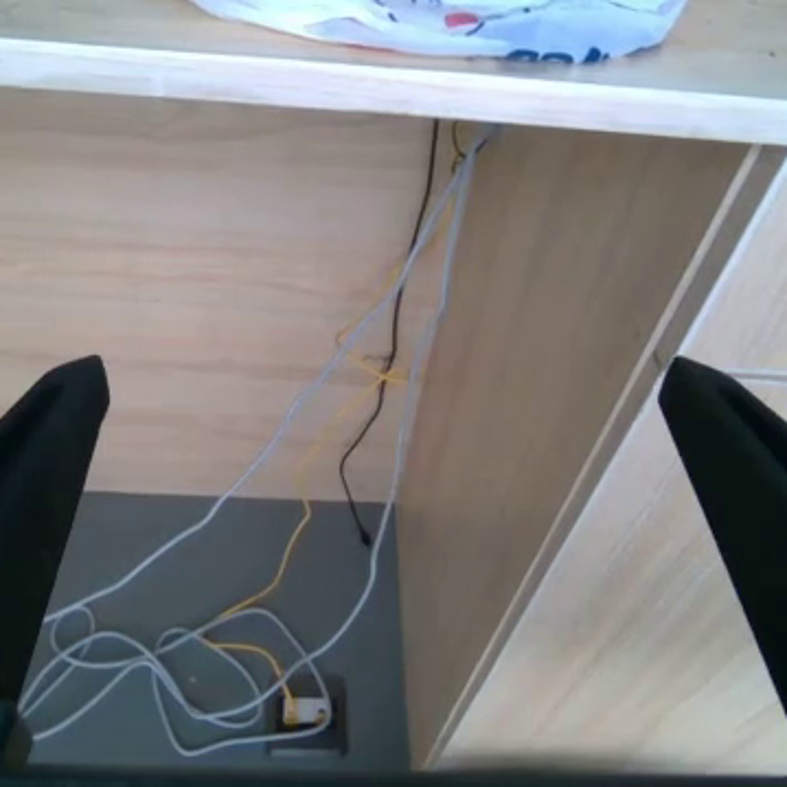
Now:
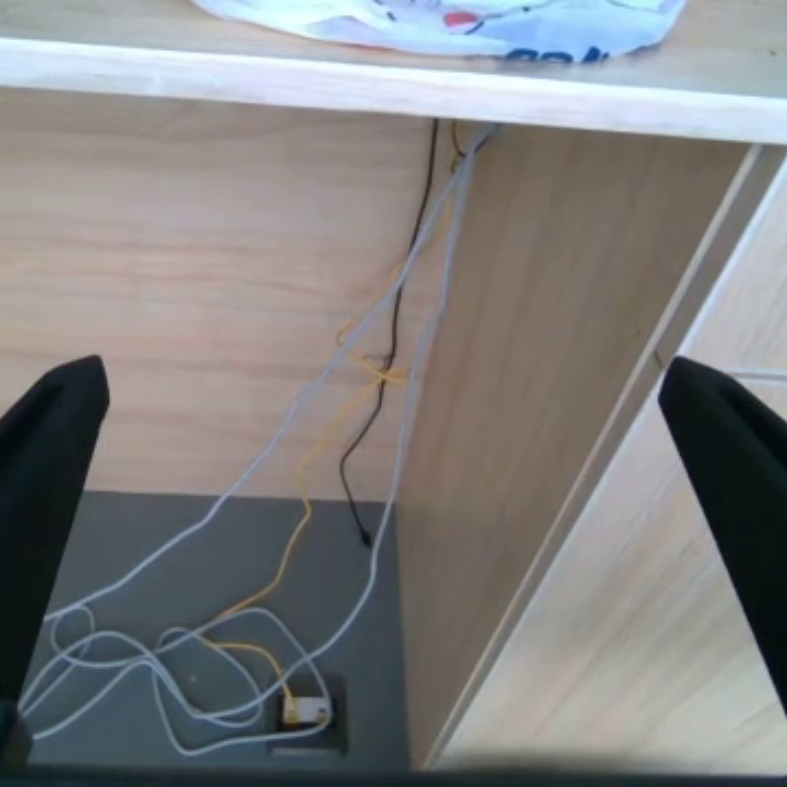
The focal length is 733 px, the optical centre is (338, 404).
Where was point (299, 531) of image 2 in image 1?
[298, 532]
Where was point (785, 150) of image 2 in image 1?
[785, 150]
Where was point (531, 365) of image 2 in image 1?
[531, 365]
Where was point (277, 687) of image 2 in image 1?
[277, 687]
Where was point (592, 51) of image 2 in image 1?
[593, 52]
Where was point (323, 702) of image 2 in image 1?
[323, 703]
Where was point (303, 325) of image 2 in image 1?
[303, 326]
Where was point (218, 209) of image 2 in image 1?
[218, 210]
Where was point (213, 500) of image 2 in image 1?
[213, 501]
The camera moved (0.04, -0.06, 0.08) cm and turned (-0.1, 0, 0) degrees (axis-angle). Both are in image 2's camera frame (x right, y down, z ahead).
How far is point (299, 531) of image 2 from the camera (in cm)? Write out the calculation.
In image 1: (298, 532)
Lens distortion: small
With the camera's turn undone = (298, 532) rotated by (0.1, 0, 0) degrees = (298, 531)
Shift in x = 298 - 299 = -1 px, too small to triangulate
Estimated depth ≈ 114.3 cm
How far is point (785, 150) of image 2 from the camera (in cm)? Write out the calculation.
In image 1: (785, 150)
Lens distortion: small
With the camera's turn undone = (785, 150) rotated by (0.1, 0, 0) degrees = (785, 149)
Shift in y = 149 - 150 = -1 px, too small to triangulate
Estimated depth ≈ 29.4 cm
